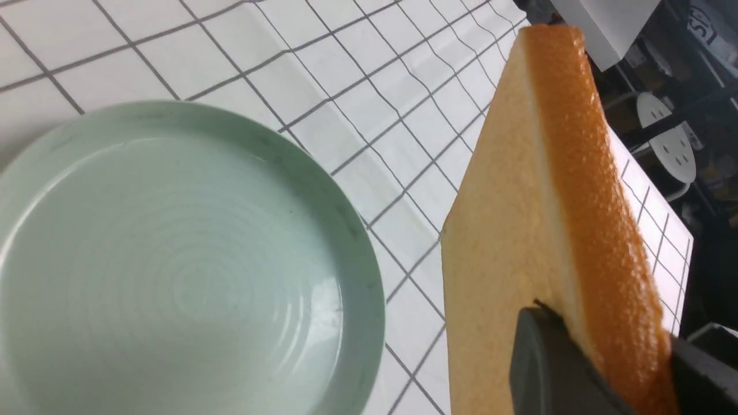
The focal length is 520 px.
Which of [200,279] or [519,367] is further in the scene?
[200,279]

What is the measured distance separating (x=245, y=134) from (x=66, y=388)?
154mm

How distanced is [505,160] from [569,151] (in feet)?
0.096

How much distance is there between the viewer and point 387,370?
318mm

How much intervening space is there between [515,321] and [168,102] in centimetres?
22.9

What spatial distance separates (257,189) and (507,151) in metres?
0.199

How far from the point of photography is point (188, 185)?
283 mm

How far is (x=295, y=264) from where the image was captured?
30.5 centimetres

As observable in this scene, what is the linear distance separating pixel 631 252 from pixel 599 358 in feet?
0.069

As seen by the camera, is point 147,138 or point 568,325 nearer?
point 568,325

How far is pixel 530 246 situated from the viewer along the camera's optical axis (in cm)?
11.2

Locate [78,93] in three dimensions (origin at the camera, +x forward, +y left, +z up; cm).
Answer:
(27.1, 15.2, 6.3)

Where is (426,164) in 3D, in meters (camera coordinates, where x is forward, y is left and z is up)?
(0.434, -0.046, 0.042)

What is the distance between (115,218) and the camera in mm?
250

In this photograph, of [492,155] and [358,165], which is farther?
[358,165]

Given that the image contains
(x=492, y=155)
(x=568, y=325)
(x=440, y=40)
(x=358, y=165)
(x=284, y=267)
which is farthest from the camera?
(x=440, y=40)

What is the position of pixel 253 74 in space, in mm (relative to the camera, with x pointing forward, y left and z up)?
(354, 80, 95)

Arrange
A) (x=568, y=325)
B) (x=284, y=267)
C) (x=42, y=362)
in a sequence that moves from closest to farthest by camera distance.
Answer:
(x=568, y=325), (x=42, y=362), (x=284, y=267)

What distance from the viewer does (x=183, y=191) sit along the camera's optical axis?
279 millimetres

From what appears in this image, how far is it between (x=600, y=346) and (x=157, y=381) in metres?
0.204

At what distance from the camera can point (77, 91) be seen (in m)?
0.271

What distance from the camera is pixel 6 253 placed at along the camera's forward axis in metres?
0.215

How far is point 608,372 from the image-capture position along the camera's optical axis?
0.273 feet
